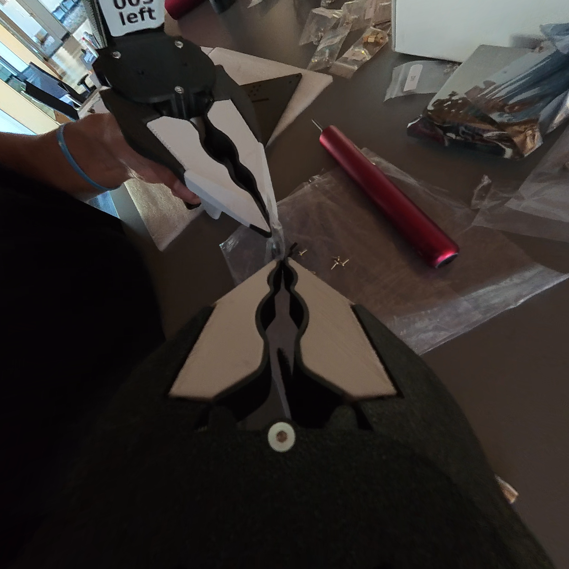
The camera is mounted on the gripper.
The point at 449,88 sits 18 centimeters from the camera.
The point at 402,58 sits 24 centimeters from the camera.
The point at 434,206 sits 17 centimeters from the camera.
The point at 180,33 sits 56 centimeters from the camera.
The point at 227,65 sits 39 centimeters from the camera.
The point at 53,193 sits 26 centimeters from the camera.
